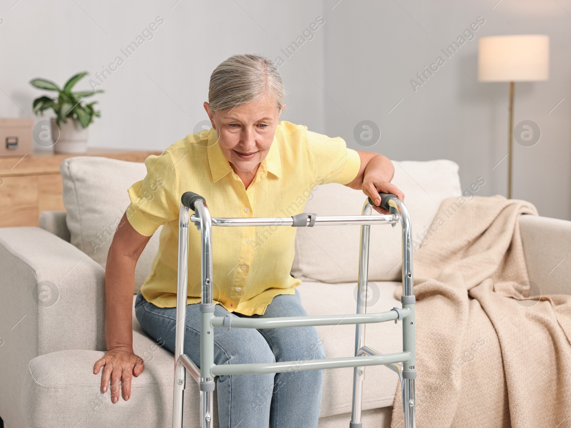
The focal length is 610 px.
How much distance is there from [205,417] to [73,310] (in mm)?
489

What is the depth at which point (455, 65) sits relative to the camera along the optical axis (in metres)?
3.80

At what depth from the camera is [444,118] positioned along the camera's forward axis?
12.8 ft

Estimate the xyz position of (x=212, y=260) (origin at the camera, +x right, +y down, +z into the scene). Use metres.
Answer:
(-0.14, 0.09, 1.21)

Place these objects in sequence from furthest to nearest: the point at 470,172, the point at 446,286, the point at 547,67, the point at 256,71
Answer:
1. the point at 470,172
2. the point at 547,67
3. the point at 446,286
4. the point at 256,71

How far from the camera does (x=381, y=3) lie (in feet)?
13.2

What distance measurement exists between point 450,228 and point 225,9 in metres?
2.21

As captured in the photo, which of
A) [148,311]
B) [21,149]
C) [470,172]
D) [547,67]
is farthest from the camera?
[470,172]

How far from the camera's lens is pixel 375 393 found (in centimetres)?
154

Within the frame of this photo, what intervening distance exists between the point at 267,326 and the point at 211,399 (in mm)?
172

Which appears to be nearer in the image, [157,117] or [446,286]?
[446,286]

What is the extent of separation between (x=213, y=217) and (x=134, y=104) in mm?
2321

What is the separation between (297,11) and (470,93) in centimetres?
128

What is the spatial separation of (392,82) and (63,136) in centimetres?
220

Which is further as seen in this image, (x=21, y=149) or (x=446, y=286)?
(x=21, y=149)

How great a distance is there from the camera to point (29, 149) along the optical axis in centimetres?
245

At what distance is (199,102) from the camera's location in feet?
12.0

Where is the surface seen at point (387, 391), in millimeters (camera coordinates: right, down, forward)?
(257, 450, 1553)

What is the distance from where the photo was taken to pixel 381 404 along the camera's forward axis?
1.55 meters

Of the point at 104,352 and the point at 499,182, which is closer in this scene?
the point at 104,352

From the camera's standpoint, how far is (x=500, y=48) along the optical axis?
3.24m

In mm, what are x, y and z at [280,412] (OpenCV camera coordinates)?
(-10, 428, 1324)

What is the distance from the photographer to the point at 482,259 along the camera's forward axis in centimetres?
203
